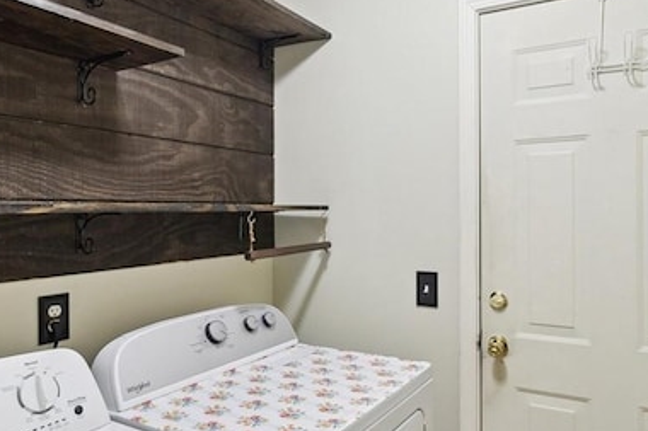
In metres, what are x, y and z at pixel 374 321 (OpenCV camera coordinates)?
(0.19, 0.39, 2.03)

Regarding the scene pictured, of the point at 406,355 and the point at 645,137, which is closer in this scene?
the point at 645,137

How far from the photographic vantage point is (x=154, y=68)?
1.74 m

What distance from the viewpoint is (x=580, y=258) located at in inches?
66.5

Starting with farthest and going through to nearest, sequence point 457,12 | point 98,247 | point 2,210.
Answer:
point 457,12 > point 98,247 > point 2,210

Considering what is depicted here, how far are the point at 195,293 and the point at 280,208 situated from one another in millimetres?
409

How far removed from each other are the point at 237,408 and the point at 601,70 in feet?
4.65

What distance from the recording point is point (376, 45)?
202 centimetres

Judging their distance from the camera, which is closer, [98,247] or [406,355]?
[98,247]

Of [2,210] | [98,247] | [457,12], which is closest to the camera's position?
[2,210]

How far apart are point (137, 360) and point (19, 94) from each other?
72 cm

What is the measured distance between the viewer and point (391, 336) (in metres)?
2.00

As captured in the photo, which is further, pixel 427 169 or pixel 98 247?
pixel 427 169

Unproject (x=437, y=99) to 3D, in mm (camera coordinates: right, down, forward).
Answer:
(388, -394, 1905)

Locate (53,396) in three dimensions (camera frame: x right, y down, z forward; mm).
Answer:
(-582, 390, 1180)

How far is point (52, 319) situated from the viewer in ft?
4.67

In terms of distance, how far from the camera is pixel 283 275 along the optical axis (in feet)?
7.35

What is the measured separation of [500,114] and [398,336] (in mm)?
846

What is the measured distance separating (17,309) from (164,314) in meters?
0.46

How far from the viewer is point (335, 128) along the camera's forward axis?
2.11m

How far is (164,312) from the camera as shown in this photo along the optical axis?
68.8 inches

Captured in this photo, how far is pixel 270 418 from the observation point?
1269 millimetres

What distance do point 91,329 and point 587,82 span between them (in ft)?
5.33
